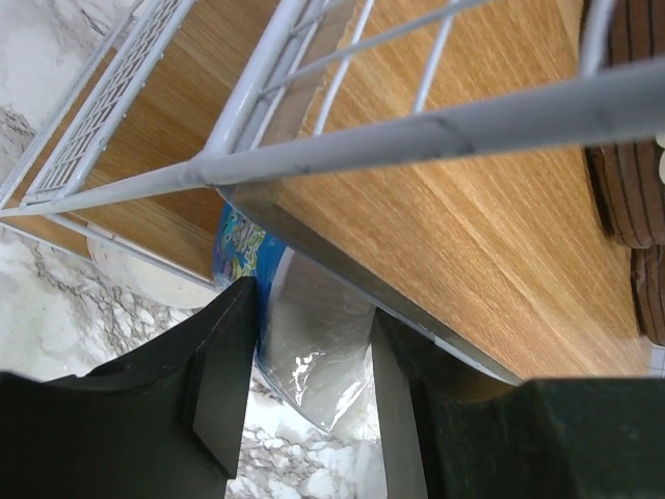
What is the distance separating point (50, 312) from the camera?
15.10 inches

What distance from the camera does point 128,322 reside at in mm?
432

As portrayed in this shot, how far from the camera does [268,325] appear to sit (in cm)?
12.4

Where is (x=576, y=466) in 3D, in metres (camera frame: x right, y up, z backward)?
(0.018, -0.016, -0.030)

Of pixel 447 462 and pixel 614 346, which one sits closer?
pixel 447 462

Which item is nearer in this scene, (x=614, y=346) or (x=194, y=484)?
(x=194, y=484)

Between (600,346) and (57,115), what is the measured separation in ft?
1.41

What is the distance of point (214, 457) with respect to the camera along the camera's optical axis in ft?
0.23

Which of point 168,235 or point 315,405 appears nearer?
point 315,405

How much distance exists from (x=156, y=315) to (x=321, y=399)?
37.4 cm

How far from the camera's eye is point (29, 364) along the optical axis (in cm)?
37.6

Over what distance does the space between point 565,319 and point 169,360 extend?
5.28 inches

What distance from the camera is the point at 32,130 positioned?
363 millimetres

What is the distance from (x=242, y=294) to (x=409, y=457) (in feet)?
0.25

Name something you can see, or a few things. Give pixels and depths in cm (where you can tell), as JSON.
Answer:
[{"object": "roll", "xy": [307, 337], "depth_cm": 12.7}, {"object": "wooden board", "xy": [468, 208]}]

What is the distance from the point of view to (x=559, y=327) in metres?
0.14

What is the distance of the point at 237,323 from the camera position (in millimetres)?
106

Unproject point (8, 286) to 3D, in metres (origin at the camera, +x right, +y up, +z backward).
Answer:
(-0.293, -0.029, -0.361)
